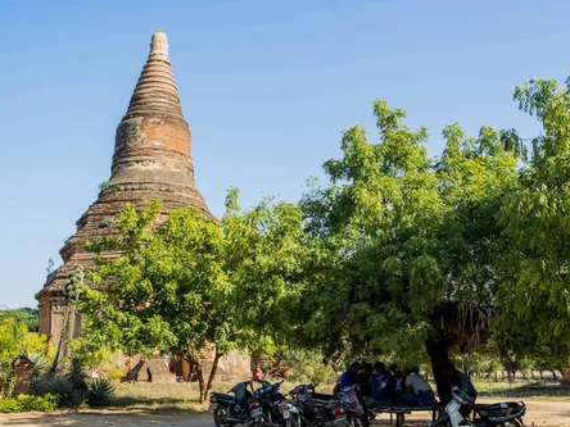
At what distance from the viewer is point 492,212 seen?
10.5 meters

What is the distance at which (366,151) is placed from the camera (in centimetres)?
1268

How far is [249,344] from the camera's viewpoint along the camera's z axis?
18.5 m

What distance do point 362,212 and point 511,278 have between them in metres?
3.34

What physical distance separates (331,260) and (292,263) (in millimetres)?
747

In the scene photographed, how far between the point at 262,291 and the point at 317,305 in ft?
4.07

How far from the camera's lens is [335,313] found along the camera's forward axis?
1113 centimetres

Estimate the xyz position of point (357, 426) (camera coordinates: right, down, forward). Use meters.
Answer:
(1.07, 3.15, 9.86)

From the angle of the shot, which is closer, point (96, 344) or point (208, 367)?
point (96, 344)

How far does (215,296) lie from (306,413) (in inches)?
219

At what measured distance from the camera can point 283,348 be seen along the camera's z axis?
692 inches

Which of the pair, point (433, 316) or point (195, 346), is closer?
point (433, 316)

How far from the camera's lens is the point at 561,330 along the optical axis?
8.28m

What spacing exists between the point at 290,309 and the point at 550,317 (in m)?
4.47

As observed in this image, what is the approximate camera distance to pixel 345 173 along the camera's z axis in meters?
13.3

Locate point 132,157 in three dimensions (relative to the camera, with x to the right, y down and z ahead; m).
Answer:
(-7.23, -2.68, 32.06)

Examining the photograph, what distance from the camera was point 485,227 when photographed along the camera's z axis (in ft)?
34.6

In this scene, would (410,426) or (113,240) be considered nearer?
(410,426)

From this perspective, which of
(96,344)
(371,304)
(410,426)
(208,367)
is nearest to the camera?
(371,304)

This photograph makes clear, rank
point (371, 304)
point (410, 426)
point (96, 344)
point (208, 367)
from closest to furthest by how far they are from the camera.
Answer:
point (371, 304) < point (410, 426) < point (96, 344) < point (208, 367)

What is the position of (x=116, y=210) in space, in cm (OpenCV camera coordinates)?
(-755, -11, 3012)

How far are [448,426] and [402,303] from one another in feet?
6.60

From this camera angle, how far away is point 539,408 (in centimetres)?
1872
